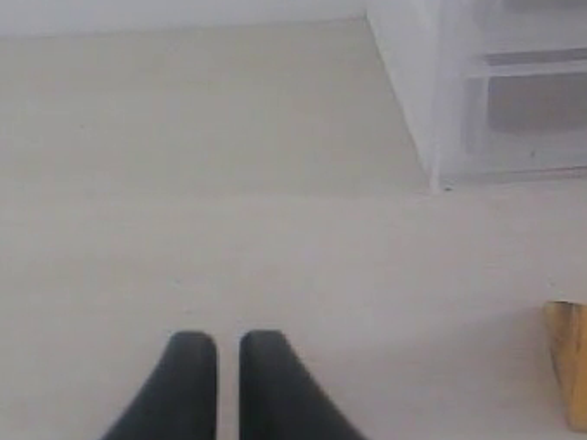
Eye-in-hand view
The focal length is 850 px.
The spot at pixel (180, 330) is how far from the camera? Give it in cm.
about 39.2 cm

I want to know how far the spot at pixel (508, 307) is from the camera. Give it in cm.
about 40.3 cm

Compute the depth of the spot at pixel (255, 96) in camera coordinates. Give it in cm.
about 57.7 cm

